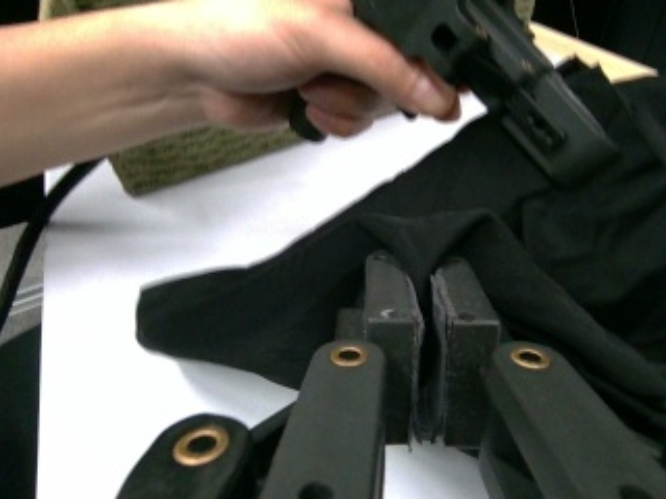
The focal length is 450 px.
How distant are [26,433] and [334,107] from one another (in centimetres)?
28.3

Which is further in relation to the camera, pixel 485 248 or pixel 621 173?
pixel 621 173

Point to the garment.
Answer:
(656, 250)

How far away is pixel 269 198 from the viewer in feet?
1.116

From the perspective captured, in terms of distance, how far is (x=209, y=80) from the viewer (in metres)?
0.205

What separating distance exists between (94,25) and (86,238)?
0.540ft

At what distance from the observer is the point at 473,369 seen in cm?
7.6

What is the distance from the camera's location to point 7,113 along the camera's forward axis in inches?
9.12

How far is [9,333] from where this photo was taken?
1151 mm

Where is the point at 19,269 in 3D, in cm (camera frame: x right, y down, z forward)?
(-23.0, 1.5, 34.9)

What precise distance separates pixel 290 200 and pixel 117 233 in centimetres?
12.3

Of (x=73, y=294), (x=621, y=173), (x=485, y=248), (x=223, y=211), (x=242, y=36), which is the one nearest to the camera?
(x=485, y=248)

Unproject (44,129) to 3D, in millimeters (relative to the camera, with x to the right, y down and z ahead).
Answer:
(-146, -61, 239)

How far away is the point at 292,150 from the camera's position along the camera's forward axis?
38.6cm

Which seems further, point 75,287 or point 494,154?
point 75,287

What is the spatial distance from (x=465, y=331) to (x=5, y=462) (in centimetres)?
33.2

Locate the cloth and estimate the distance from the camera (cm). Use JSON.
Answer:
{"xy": [438, 235], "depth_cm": 9.4}

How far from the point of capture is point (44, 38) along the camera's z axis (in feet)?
0.712

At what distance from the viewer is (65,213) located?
35.3cm
